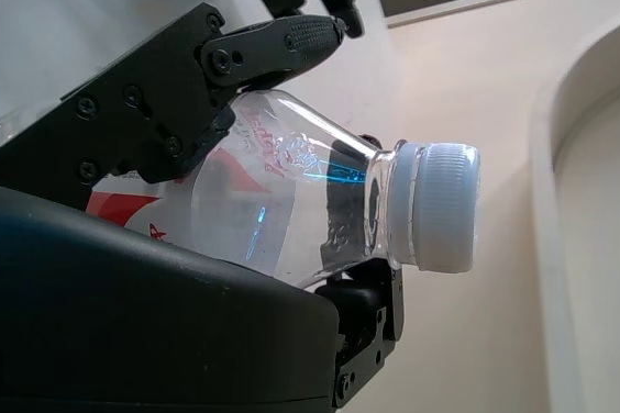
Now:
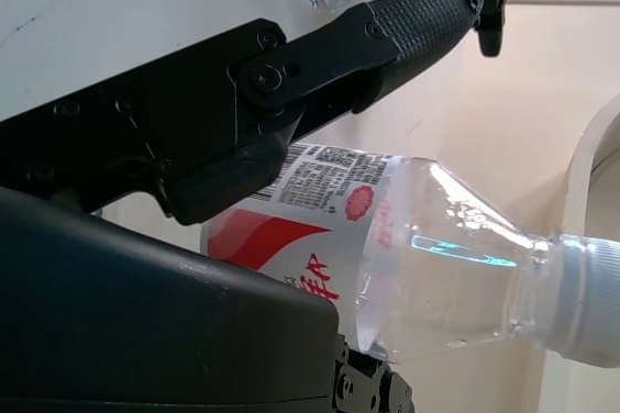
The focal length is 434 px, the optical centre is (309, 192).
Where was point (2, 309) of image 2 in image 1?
on the gripper
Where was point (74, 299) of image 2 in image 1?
on the gripper
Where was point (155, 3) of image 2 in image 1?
out of view
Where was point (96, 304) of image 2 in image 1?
on the gripper
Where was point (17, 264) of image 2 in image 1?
on the gripper
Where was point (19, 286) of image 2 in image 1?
on the gripper
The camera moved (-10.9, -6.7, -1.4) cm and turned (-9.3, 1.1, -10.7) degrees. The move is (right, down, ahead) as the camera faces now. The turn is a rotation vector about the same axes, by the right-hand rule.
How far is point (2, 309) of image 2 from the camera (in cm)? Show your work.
Match in image 1: it moves with the camera, so can't triangulate
Depth ≈ 4.7 cm
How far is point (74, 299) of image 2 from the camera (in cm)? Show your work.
Match in image 1: it moves with the camera, so can't triangulate
Depth ≈ 5.2 cm
